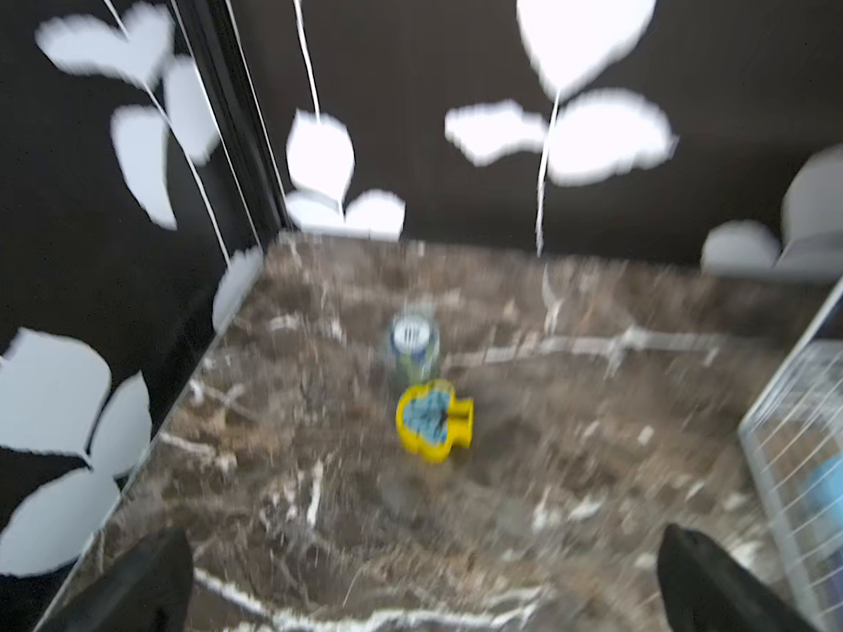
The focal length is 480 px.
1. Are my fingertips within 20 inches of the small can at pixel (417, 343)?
Yep.
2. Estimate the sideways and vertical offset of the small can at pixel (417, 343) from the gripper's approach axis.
Left by 0.4 inches, down by 4.0 inches.
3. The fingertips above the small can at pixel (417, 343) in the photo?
Nope.
